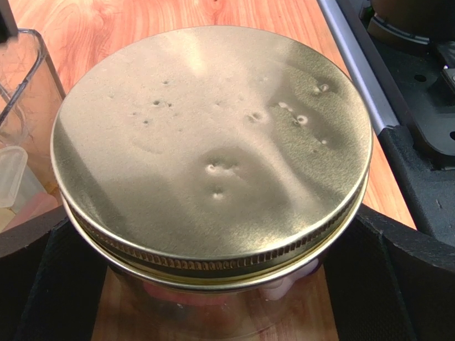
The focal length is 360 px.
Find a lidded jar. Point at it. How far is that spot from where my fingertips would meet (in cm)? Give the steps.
Where the fingertips would meet: at (215, 191), depth ~ 14.9 cm
Lidded jar: at (208, 126), depth ~ 8.9 cm
Forward = object depth - fingertip depth = 8.9 - 14.9 = -6.0 cm
Right of the fingertips ~ -0.2 cm
Down from the fingertips ~ -2.4 cm
Straight-line distance = sqrt(forward**2 + right**2 + down**2) = sqrt((-6.0)**2 + (-0.2)**2 + (-2.4)**2) = 6.5 cm
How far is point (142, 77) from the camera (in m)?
0.102
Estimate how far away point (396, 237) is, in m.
0.091
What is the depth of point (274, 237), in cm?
7.0
